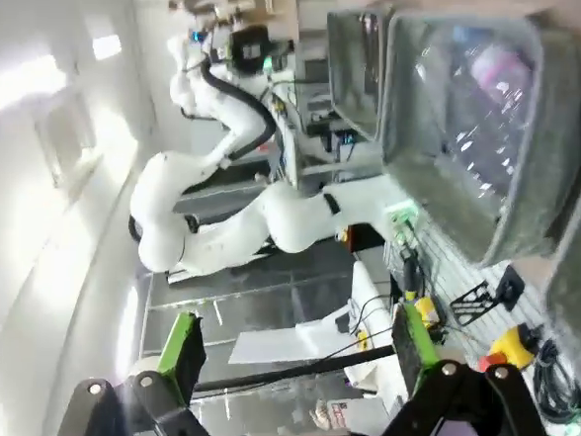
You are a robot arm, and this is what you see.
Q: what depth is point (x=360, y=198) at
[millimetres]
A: Around 882 millimetres
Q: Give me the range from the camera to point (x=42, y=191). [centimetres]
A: Around 211.4 centimetres
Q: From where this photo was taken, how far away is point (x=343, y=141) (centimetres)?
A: Around 229.4 centimetres
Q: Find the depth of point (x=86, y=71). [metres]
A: Around 2.939 metres
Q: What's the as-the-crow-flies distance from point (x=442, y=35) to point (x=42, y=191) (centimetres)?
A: Around 259.8 centimetres
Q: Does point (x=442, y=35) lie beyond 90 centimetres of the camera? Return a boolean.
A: False
